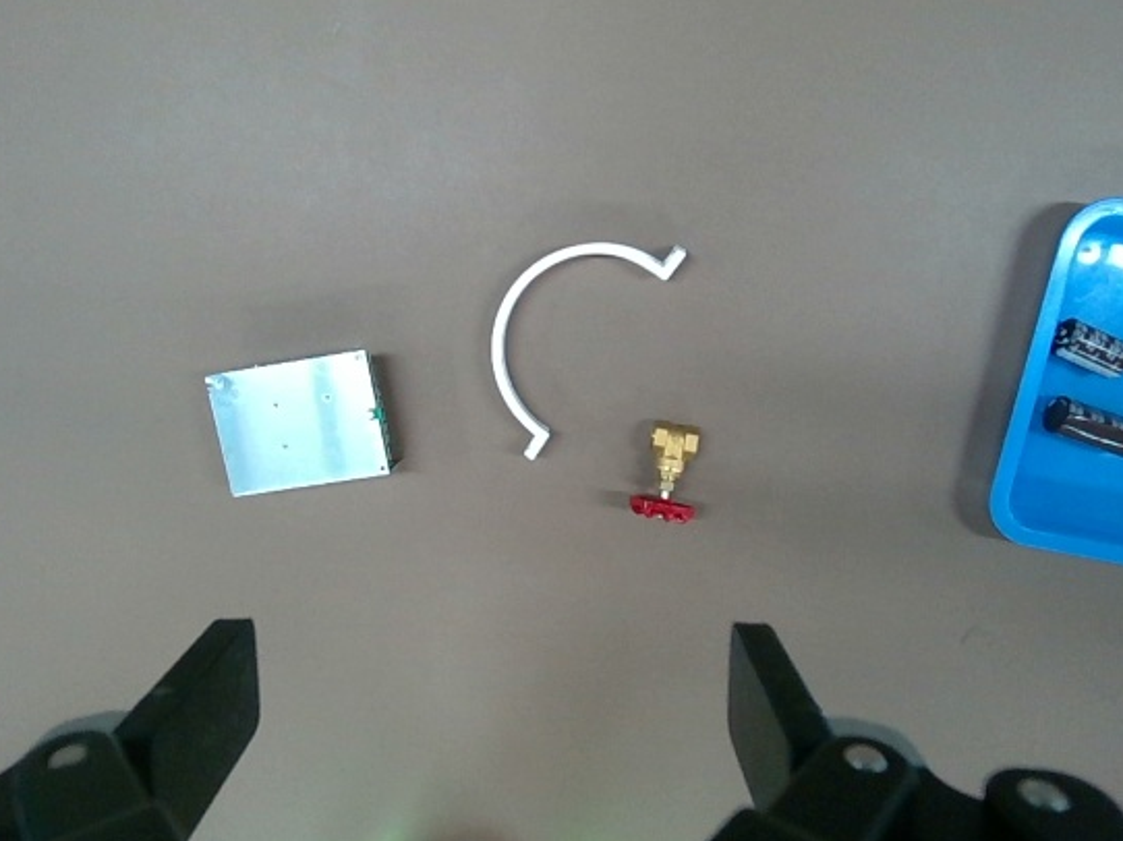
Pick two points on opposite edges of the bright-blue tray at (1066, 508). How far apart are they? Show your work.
True size ≈ 26.4 cm
Opposite edges: (1092, 204), (1092, 558)
Apparent size = 558 - 204 = 354 px
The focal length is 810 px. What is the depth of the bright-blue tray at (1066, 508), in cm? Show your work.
Distance from the camera = focal length · true size / apparent size = 810 · 26.4 / 354 = 60.4 cm
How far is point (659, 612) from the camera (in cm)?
66.0
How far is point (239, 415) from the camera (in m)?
0.620
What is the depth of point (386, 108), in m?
0.615
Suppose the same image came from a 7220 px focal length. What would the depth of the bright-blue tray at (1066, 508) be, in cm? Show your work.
Distance from the camera = focal length · true size / apparent size = 7220 · 26.4 / 354 = 538.4 cm
